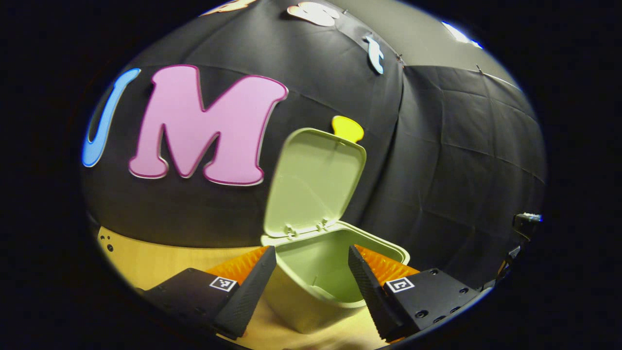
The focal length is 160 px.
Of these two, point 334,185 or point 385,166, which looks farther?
point 385,166

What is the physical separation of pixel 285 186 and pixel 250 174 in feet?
0.699

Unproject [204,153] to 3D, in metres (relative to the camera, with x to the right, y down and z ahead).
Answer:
(-0.251, -0.069, 0.299)

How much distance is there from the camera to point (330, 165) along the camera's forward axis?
254 millimetres

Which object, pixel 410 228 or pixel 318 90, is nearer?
pixel 318 90

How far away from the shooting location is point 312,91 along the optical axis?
1.265 ft

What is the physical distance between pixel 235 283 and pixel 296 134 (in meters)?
0.186

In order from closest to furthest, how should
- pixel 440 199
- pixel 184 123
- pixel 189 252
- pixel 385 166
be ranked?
pixel 184 123
pixel 189 252
pixel 440 199
pixel 385 166

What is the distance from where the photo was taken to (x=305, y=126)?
0.419 m

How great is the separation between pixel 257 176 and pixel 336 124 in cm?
30.1

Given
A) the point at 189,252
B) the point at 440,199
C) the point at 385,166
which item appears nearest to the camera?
the point at 189,252

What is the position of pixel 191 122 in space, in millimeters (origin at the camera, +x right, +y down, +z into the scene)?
(-271, -148, 252)

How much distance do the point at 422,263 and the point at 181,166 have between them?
39.72 inches

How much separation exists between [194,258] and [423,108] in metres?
1.250

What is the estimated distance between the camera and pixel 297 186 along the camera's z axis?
22.8cm

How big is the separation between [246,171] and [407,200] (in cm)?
69.7

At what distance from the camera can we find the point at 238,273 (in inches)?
3.39

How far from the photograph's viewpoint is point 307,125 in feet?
1.387

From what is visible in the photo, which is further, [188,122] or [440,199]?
[440,199]

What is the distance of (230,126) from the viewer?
0.311 meters

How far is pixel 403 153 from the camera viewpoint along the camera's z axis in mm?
676

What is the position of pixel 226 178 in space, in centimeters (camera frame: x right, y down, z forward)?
(-21.5, -0.4, 35.3)

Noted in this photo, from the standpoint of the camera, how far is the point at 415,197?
2.008 feet
